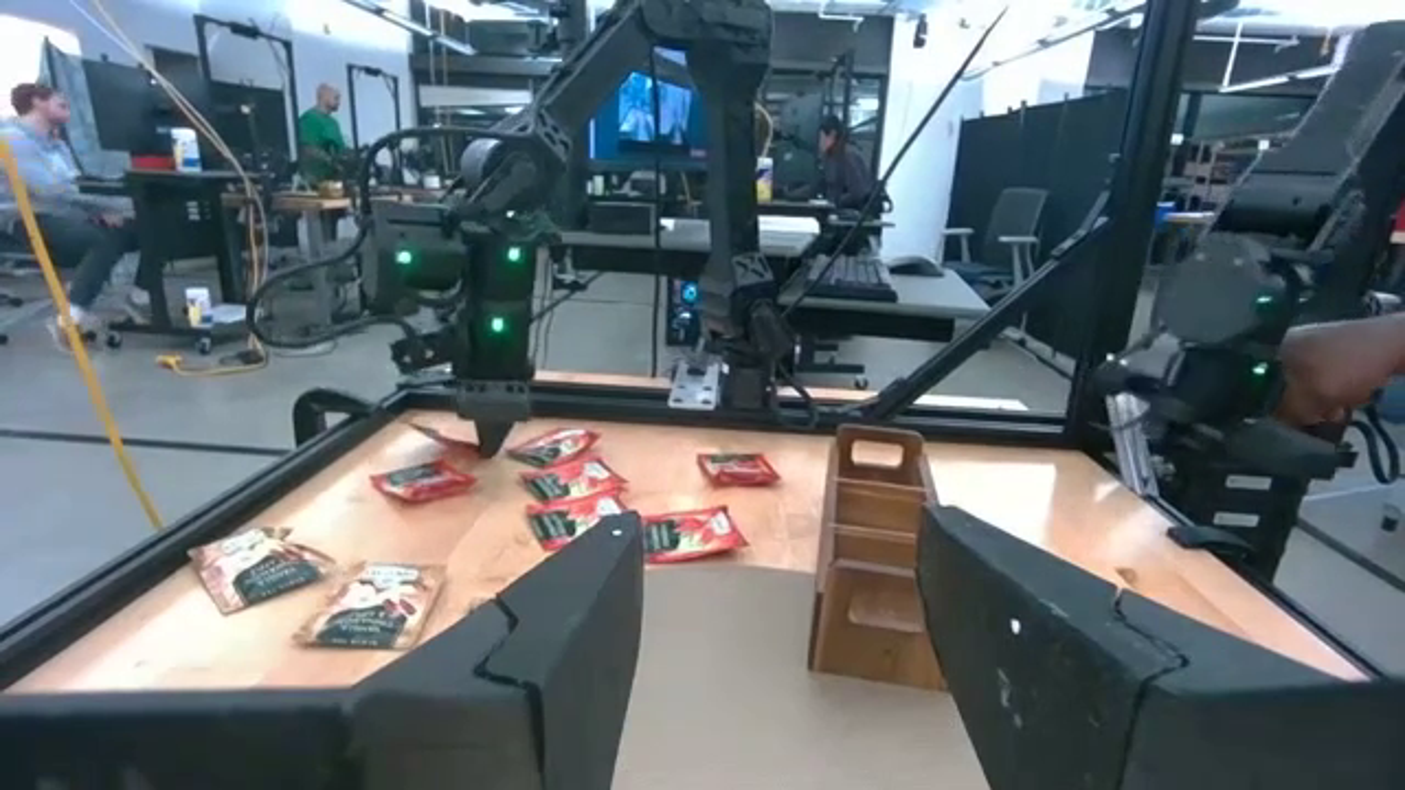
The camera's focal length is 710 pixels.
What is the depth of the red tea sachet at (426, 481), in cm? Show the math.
True size: about 6.4 cm
Opposite edges: (383, 492), (464, 472)
Size in the image = sqrt((464 - 383)^2 + (492 - 472)^2) = 83 px
Depth = focal length * true size / size in the image = 710 * 6.4 / 83 = 54.7 cm
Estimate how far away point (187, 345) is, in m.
3.965
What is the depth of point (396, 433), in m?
0.694
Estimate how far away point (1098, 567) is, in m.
0.517
